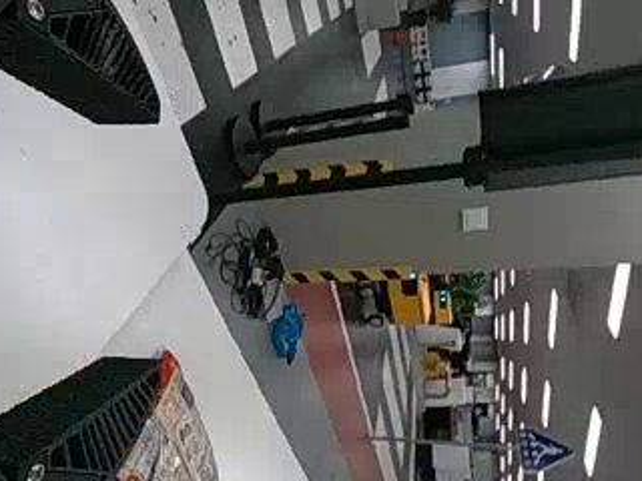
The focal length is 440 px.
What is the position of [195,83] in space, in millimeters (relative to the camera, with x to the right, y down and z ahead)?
(-562, -707, 1947)

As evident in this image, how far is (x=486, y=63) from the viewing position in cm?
1322.4

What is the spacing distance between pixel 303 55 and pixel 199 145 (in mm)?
1937

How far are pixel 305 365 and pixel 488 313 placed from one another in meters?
10.917

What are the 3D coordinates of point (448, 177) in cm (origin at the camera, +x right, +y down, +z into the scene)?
(38.9, -19.4, 132.9)

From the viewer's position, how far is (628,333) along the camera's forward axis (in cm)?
487.6

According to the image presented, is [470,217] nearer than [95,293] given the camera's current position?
No

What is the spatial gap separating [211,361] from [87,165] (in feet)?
1.182

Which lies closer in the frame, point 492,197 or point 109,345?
point 109,345

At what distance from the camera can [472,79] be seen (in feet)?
44.278

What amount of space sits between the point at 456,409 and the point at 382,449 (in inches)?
208.00

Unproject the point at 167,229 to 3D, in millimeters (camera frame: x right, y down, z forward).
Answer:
(-176, -13, 501)

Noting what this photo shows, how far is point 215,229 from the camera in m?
2.042

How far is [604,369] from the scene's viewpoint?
5.529 metres

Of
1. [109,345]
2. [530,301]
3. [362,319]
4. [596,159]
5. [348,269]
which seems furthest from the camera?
[530,301]

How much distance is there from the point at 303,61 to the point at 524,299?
7.703 m

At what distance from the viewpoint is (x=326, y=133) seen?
2.162m

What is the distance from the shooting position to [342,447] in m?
3.845

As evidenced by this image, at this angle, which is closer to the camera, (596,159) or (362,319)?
(596,159)

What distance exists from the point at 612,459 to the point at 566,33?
540.3cm

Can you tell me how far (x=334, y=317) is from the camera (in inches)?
153.56

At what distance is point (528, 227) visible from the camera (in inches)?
85.13

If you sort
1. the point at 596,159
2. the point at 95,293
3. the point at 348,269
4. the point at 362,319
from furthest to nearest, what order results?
the point at 362,319
the point at 348,269
the point at 596,159
the point at 95,293
